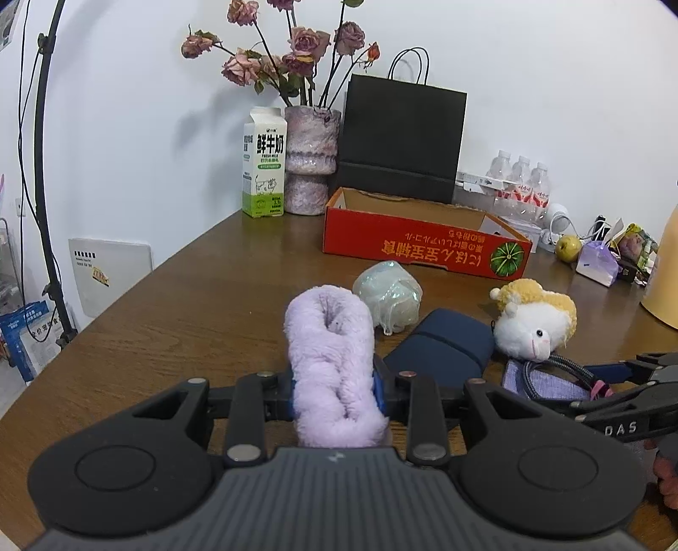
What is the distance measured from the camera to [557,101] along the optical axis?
615 mm

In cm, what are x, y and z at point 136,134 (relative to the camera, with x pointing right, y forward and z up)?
(-59.7, 72.6, 44.1)

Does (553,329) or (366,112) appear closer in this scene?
(553,329)

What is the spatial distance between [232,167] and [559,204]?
0.927m

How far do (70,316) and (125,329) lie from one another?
1.212 meters

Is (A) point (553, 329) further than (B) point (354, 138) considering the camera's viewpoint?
No

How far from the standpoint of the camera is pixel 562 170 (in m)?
0.696

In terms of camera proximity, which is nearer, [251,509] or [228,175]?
[251,509]

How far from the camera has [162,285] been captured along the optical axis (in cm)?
33.5

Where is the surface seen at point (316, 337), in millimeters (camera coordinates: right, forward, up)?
(-9, 128, -22)

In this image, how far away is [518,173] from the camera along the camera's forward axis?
0.706 metres

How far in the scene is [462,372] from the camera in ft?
0.695

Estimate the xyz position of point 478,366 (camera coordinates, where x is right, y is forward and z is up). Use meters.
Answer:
(0.109, 0.222, -0.065)

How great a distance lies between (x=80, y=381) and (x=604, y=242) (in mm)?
911

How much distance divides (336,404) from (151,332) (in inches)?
8.97

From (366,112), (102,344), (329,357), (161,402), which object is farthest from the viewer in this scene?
(366,112)

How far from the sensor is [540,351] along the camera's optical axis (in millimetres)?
231

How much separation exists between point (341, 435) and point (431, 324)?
0.185 meters

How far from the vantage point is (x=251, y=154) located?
58.9 centimetres

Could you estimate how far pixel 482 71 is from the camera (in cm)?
61.8

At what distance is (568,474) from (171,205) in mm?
973

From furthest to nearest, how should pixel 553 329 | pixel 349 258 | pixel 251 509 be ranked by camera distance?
1. pixel 349 258
2. pixel 553 329
3. pixel 251 509

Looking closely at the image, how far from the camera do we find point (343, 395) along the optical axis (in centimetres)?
10.8
